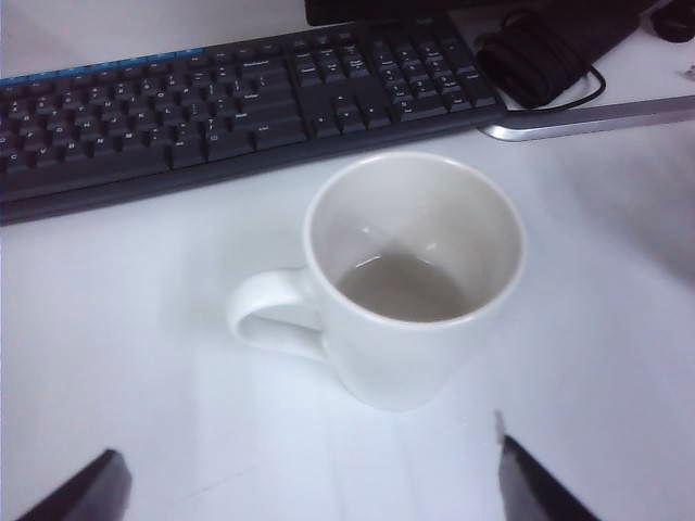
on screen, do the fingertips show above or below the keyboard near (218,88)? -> Below.
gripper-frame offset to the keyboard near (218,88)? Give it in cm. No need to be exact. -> Left: 10 cm, up: 1 cm, forward: 33 cm.
